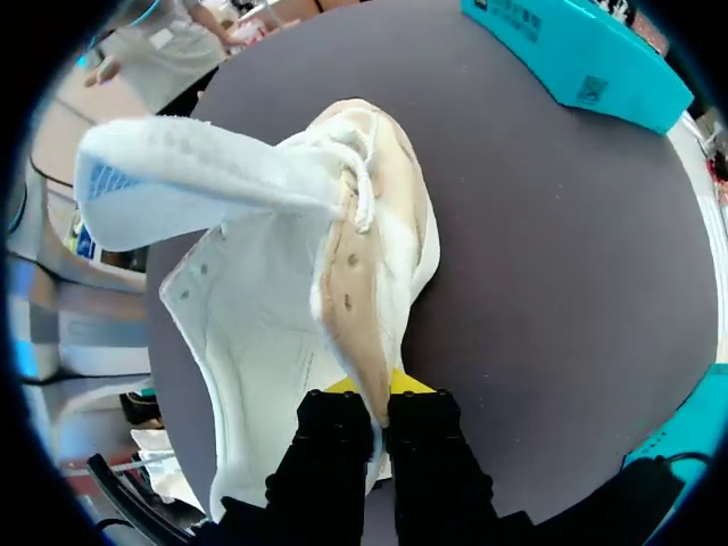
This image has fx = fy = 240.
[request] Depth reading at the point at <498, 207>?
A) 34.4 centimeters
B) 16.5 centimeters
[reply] B)
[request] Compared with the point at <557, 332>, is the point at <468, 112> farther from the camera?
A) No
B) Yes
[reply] B)
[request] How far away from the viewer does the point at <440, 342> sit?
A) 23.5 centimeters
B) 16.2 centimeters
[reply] B)
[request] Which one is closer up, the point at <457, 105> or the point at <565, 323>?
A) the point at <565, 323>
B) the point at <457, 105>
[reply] A)
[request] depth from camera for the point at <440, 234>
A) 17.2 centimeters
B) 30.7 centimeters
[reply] A)
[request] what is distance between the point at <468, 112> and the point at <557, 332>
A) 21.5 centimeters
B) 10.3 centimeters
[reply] A)
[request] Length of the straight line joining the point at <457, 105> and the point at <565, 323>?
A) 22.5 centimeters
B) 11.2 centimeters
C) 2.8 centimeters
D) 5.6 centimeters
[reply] A)
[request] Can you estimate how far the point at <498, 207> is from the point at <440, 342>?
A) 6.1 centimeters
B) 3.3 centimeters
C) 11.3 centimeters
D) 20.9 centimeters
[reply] C)
